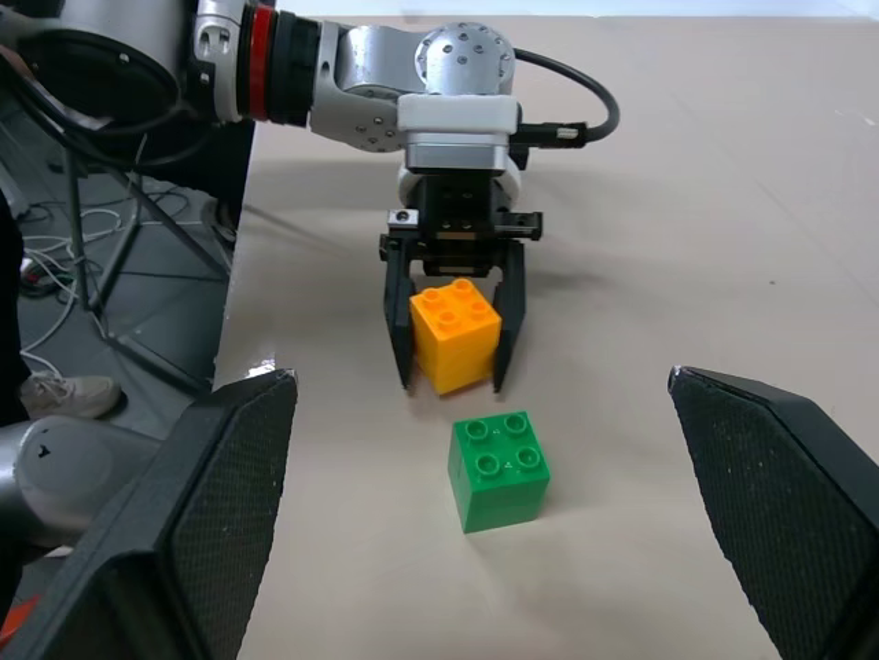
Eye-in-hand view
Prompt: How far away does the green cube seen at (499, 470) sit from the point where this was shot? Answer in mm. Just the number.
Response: 196

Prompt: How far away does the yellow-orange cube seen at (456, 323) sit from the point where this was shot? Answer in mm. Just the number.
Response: 242

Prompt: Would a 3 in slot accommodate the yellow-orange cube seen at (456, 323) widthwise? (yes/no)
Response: Yes.

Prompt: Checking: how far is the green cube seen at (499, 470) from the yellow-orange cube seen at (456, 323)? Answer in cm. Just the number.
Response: 7.2

